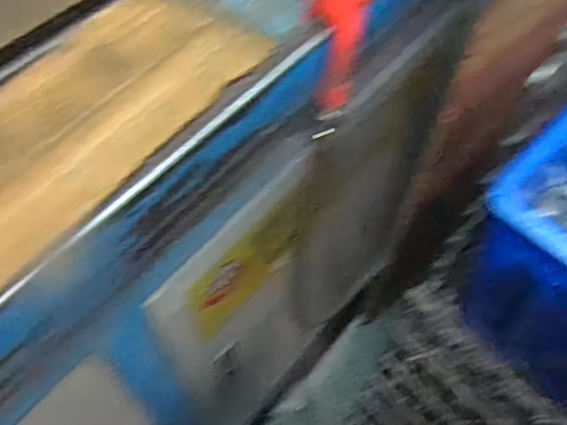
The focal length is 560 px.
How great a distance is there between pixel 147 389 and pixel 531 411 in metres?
0.412

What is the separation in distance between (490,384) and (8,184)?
1.771 feet

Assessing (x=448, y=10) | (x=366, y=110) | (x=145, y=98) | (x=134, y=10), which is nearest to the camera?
(x=145, y=98)

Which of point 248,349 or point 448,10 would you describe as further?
point 248,349

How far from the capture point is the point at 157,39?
0.459 m

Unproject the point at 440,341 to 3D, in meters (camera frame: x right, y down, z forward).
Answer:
(0.190, 0.156, 0.671)

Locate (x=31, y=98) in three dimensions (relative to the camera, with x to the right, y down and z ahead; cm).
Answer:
(-18.4, -8.3, 41.6)

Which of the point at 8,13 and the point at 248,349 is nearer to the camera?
the point at 8,13

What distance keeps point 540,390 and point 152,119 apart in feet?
1.600

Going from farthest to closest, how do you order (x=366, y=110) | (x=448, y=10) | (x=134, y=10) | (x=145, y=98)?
1. (x=366, y=110)
2. (x=448, y=10)
3. (x=134, y=10)
4. (x=145, y=98)

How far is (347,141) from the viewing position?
2.370ft

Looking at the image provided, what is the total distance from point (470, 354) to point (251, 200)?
1.093ft

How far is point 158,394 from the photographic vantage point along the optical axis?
559 mm

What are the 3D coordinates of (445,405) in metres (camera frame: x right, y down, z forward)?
(0.201, 0.239, 0.684)

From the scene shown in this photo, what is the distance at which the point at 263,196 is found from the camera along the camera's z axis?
1.714ft

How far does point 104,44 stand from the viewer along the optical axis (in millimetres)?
450

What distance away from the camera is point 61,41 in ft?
1.465

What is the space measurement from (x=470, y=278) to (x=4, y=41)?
0.497 meters

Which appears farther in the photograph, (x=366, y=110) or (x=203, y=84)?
(x=366, y=110)

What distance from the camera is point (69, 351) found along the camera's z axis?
40.5cm

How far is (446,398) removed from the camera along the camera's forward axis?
0.680 m

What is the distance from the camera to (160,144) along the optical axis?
0.396m

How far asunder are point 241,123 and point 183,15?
11.6 cm
